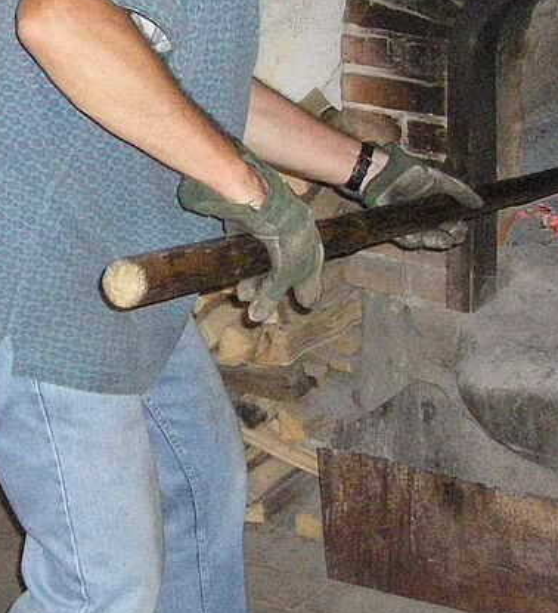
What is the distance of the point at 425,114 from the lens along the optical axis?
4.23m

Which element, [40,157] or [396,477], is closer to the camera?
[40,157]

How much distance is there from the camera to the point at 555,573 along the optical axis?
3582 millimetres

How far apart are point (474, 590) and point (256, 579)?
1.81 feet

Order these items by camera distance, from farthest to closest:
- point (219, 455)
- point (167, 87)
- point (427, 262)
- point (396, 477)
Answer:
point (427, 262) > point (396, 477) > point (219, 455) > point (167, 87)

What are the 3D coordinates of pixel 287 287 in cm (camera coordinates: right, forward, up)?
(1, 262, 3)

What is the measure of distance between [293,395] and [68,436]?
1829 millimetres

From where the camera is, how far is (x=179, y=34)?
2.46 metres

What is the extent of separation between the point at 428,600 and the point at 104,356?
147cm

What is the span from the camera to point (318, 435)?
431cm

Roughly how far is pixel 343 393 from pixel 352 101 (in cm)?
77

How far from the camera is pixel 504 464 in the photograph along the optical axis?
13.7ft

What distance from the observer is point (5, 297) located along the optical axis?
255cm

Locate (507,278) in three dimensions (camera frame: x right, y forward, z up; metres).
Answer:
(0.62, 4.49, 0.08)

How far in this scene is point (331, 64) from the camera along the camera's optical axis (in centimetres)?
434

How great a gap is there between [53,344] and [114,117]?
40cm

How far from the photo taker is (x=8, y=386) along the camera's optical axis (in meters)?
2.59

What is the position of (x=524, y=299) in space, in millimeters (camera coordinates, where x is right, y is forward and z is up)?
(658, 4432, 19)

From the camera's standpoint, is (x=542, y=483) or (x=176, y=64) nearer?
(x=176, y=64)

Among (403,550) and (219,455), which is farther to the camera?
(403,550)

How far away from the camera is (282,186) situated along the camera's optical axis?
256 cm

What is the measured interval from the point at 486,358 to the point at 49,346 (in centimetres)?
189

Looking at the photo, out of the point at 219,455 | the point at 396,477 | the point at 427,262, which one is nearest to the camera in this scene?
the point at 219,455
